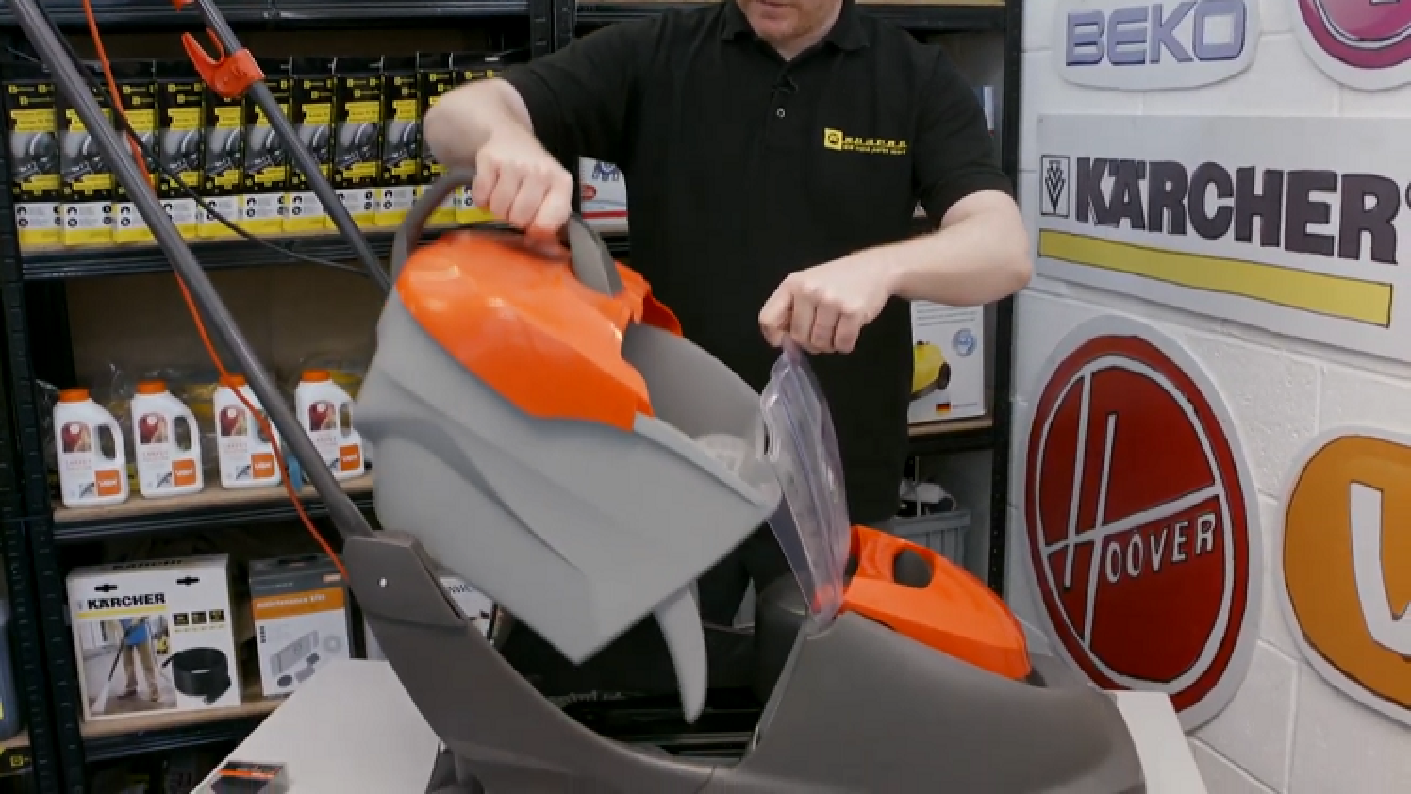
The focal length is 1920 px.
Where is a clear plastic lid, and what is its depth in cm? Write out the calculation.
Pixel: (808, 481)
Opposite edges: (787, 346), (827, 623)
Size in pixels = √((827 − 787)² + (623 − 346)²) = 280 px
Real size ≈ 29.7 cm
Distance = focal length × real size ÷ size in pixels = 1920 × 29.7 ÷ 280 = 203.7 cm
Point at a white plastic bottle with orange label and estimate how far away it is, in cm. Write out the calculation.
Pixel: (89, 453)
Opposite edges: (74, 389), (100, 506)
Size in pixels = √((100 − 74)² + (506 − 389)²) = 120 px
Real size ≈ 18.7 cm
Distance = focal length × real size ÷ size in pixels = 1920 × 18.7 ÷ 120 = 299.2 cm
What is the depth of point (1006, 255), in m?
2.295
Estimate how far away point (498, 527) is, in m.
1.936
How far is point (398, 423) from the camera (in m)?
1.938
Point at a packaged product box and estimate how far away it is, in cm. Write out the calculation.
Pixel: (83, 178)
Opposite edges: (80, 65), (89, 246)
Size in pixels = √((89 − 80)² + (246 − 65)²) = 181 px
Real size ≈ 27.8 cm
Distance = focal length × real size ÷ size in pixels = 1920 × 27.8 ÷ 181 = 294.9 cm
